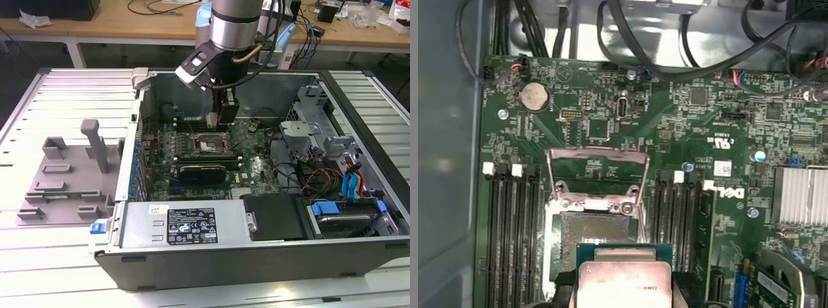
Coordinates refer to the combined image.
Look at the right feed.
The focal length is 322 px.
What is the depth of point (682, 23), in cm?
24.9
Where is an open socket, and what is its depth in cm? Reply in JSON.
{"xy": [591, 235], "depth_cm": 24.3}
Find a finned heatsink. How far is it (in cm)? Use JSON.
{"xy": [809, 196], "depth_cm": 23.6}
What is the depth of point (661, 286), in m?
0.142
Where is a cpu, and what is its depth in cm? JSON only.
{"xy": [623, 300], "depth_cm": 14.1}
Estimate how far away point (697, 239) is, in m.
0.239
